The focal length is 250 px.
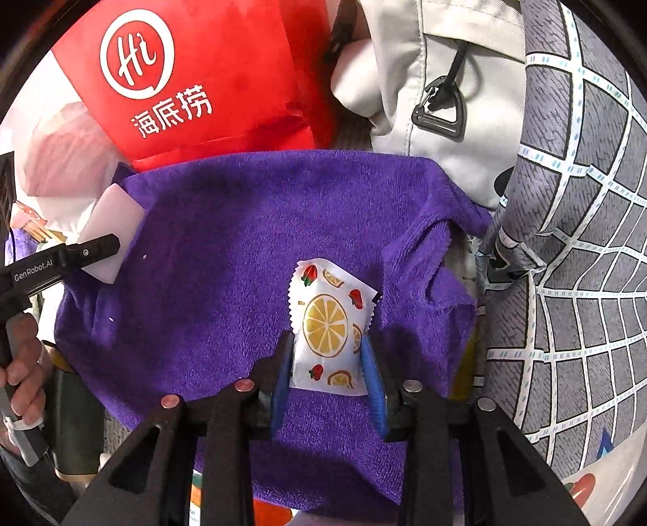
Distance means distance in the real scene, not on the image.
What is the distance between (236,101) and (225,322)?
149 mm

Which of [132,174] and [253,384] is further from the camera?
[132,174]

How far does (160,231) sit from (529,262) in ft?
0.924

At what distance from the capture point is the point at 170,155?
7.11 inches

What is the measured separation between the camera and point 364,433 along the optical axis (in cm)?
10.9

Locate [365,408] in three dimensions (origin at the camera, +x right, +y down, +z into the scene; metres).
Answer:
(0.019, 0.068, 0.114)

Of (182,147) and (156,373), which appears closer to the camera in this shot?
(156,373)

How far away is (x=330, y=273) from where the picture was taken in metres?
0.137

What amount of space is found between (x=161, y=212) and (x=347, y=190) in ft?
0.608

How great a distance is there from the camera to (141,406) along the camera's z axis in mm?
129

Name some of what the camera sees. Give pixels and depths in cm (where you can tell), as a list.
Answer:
- fruit-print sachet [330, 328]: 12.3 cm
- grey checked bag [574, 242]
- beige bag [445, 81]: 9.9 cm

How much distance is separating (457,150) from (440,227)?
5.6 cm

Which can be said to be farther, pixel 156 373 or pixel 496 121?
pixel 156 373

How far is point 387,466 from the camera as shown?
0.099 metres

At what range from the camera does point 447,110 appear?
111mm

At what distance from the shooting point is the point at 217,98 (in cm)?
12.8

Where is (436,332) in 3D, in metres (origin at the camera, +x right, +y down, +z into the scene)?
(0.048, 0.026, 0.103)

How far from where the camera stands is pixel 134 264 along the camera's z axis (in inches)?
7.32
